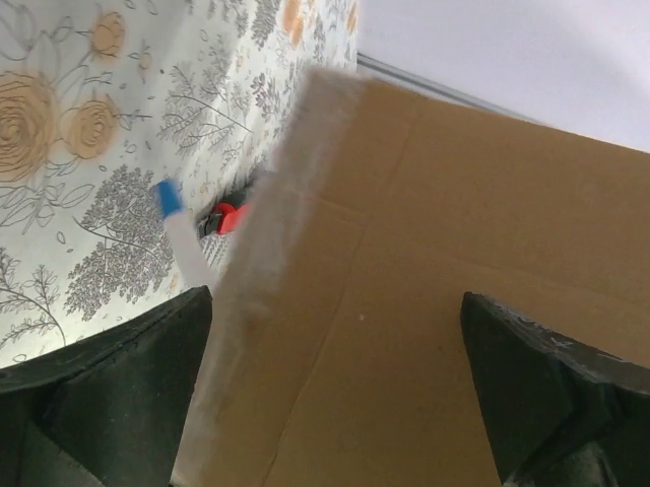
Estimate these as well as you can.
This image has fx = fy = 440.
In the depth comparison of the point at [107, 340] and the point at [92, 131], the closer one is the point at [107, 340].
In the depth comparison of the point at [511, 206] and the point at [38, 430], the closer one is the point at [38, 430].
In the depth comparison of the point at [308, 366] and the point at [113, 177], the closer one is the point at [308, 366].
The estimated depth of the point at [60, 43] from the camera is 0.160 m.
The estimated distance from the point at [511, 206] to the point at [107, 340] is 0.127 m.
